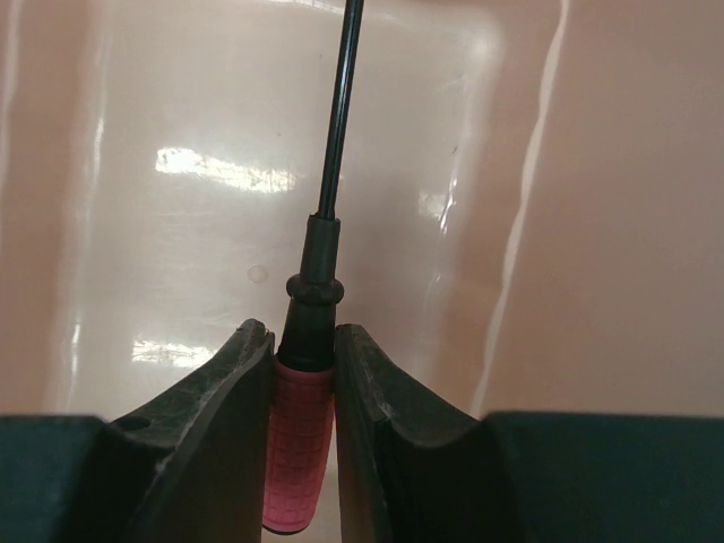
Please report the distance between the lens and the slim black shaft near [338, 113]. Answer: 124 mm.
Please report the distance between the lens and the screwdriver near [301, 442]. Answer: 129 mm.
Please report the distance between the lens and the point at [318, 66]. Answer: 196 mm.
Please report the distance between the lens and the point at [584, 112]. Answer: 165 mm.
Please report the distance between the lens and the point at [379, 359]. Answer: 110 mm.
